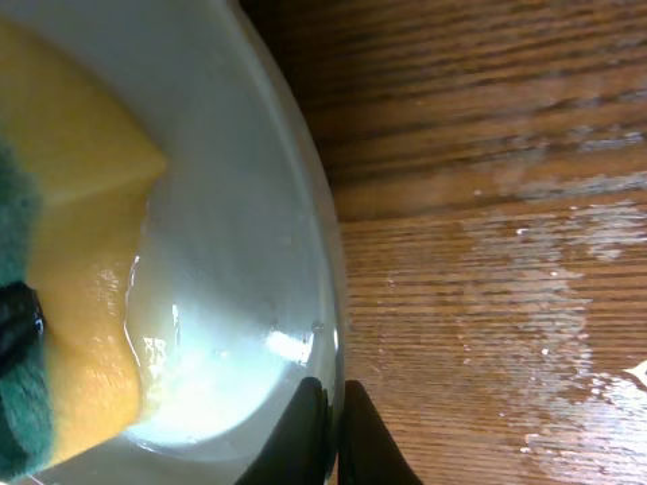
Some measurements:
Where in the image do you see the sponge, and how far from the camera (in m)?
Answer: (53, 229), 0.107 m
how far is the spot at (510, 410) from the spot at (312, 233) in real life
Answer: roughly 0.074 m
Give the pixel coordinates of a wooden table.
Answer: (550, 202)
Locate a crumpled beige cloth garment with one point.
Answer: crumpled beige cloth garment not found
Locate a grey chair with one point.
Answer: can't see any grey chair
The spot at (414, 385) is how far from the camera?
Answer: roughly 0.128 m
